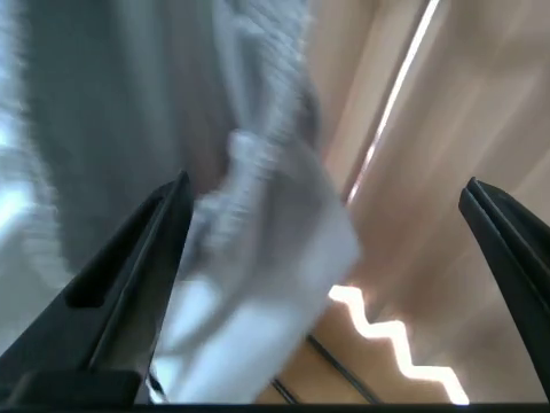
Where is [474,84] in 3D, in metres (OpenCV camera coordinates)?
(0.301, -0.184, 0.542)

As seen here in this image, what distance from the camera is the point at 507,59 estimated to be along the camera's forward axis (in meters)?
0.50

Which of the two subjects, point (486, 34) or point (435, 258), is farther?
point (435, 258)

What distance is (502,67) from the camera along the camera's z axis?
505mm

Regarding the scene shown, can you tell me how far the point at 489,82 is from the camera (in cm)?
52.6

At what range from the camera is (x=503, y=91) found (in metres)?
0.52

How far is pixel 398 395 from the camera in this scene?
985mm

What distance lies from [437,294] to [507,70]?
0.52 meters

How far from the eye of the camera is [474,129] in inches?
22.81

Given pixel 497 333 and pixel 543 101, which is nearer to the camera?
pixel 543 101

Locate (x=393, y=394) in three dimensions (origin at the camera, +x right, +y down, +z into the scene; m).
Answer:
(0.322, 0.506, 0.986)

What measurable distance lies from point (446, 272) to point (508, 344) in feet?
0.65

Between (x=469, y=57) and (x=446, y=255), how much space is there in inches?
15.85

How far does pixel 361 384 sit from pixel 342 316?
197 millimetres

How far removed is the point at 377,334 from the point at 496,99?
0.77m

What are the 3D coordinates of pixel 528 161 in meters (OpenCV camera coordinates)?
(0.391, -0.070, 0.547)

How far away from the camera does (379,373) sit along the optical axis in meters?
1.02

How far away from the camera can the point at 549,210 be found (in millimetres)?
565

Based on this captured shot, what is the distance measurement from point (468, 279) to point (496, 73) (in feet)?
1.39

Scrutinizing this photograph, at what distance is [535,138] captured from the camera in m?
0.52
